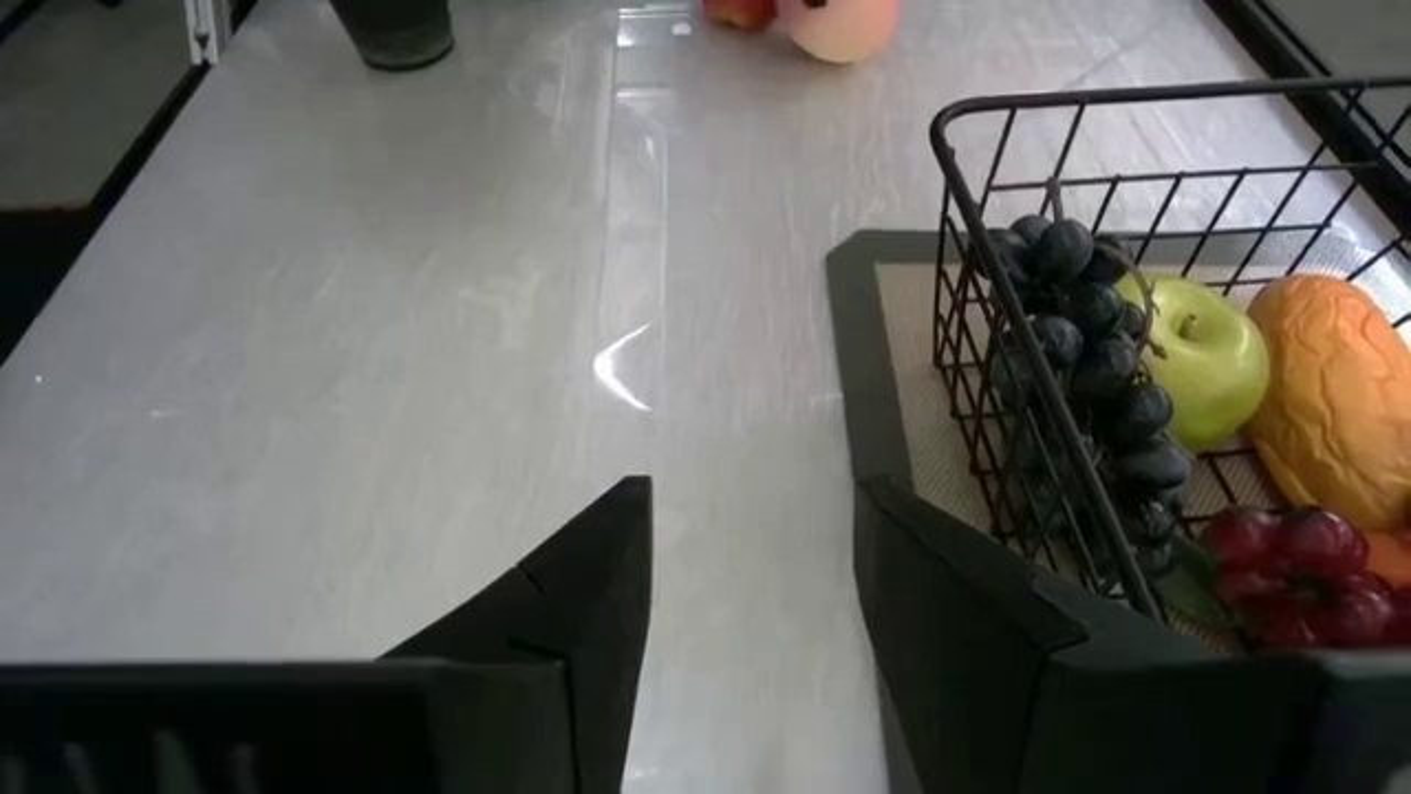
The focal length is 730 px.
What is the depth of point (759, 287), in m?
0.361
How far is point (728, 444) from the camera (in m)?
0.308
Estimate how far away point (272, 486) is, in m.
0.300
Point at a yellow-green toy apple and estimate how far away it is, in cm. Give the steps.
Location: (1202, 365)
Edge pixels: (1174, 277), (1236, 430)
Size in the image = sqrt((1236 - 1174)**2 + (430 - 277)**2) = 165 px
Actual size ~ 6.0 cm
Depth = focal length * actual size / size in the image = 730 * 6.0 / 165 = 26.5 cm
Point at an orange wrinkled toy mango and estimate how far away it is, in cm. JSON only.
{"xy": [1334, 431], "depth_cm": 25.4}
